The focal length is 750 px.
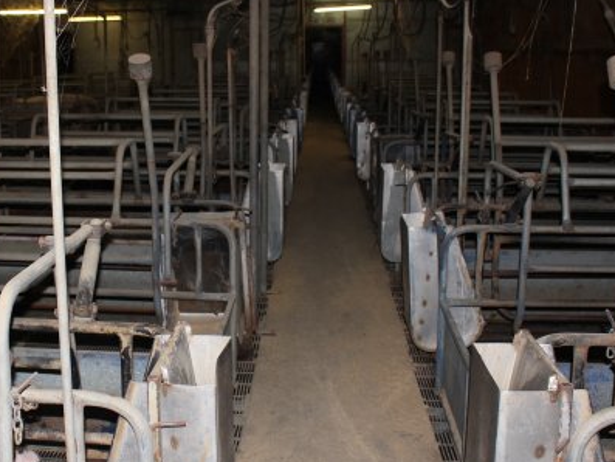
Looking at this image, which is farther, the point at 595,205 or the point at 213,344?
the point at 595,205

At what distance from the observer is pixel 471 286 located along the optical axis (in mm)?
4376

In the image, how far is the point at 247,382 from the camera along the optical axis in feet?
15.5

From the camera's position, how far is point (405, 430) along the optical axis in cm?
421

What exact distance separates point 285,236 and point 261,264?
2.42m

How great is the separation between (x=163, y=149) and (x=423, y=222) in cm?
323

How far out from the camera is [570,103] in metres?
11.6

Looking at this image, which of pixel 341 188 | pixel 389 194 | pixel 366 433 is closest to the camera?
pixel 366 433

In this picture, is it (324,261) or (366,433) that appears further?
(324,261)

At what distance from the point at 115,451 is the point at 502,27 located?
14512mm

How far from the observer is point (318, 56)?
109ft

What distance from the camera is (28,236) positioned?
4499 mm

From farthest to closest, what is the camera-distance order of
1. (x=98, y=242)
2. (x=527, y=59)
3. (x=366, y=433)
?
(x=527, y=59) → (x=366, y=433) → (x=98, y=242)

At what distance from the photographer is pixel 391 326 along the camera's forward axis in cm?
577

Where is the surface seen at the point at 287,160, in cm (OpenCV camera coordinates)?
(-24, -83, 881)

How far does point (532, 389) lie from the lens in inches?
104

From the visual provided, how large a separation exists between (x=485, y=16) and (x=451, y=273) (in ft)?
44.8

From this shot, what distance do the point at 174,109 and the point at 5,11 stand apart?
486 centimetres

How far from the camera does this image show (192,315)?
383 centimetres

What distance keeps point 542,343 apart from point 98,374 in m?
1.93

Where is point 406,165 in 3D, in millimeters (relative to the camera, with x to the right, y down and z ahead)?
(878, -591, 6814)

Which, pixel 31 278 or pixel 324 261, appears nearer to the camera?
pixel 31 278

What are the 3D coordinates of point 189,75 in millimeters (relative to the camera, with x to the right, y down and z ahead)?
(-3331, -4410, 20893)
